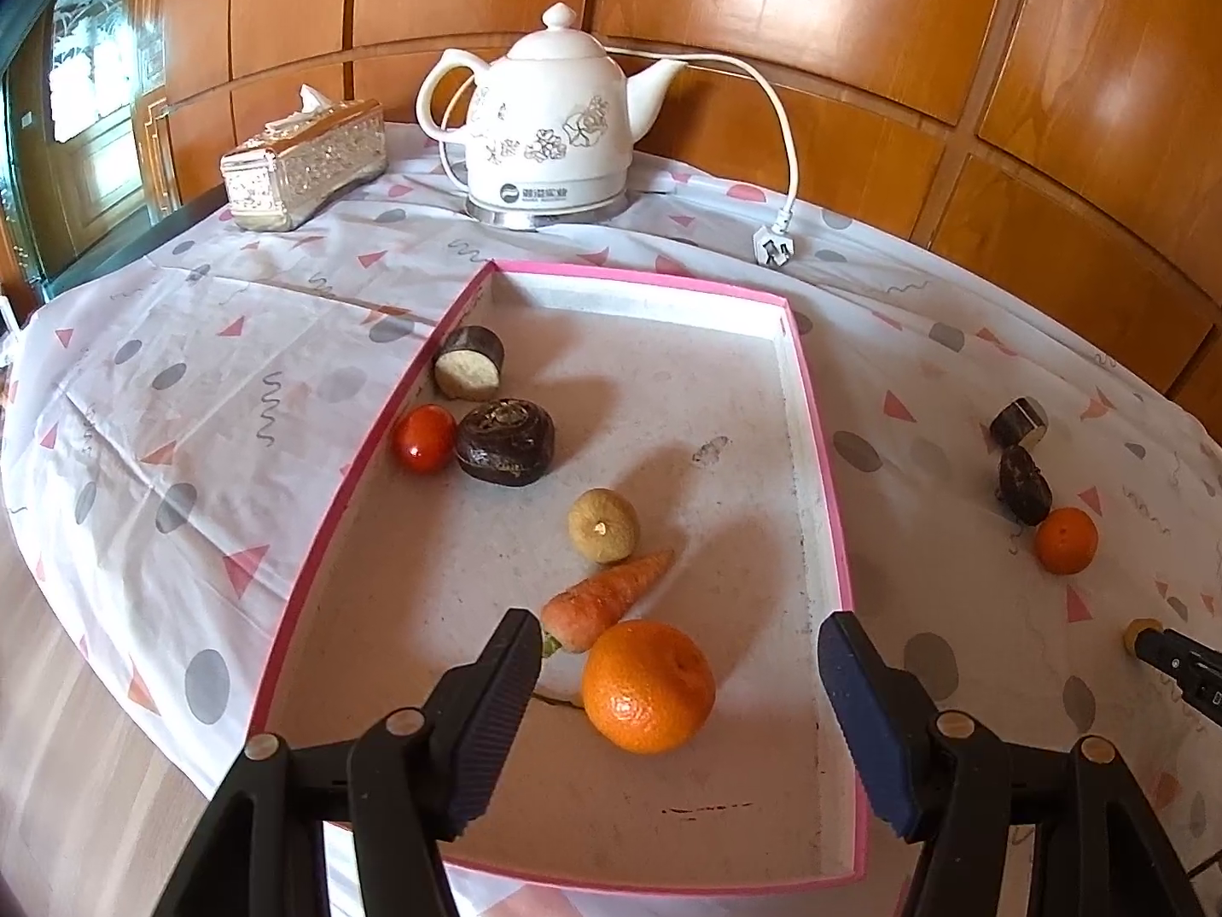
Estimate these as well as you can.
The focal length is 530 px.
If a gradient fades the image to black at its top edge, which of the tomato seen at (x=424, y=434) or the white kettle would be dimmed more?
The white kettle.
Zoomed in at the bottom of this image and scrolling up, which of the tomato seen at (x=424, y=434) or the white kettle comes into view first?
The tomato.
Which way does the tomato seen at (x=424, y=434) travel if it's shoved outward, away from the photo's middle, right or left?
Left.
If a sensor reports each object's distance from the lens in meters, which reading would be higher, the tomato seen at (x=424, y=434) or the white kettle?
The white kettle.
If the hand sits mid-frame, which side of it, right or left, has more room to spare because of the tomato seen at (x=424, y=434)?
Right.
